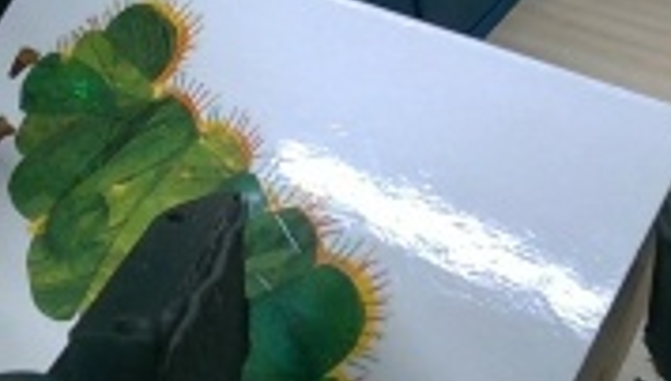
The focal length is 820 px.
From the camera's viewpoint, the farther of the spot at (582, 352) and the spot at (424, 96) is the spot at (424, 96).
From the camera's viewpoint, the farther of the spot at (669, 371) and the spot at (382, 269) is the spot at (382, 269).
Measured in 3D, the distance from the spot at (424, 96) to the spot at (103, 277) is 5.5 centimeters.
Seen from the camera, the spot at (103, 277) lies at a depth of 12.3 centimeters.
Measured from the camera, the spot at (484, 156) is 11.6 centimeters away.
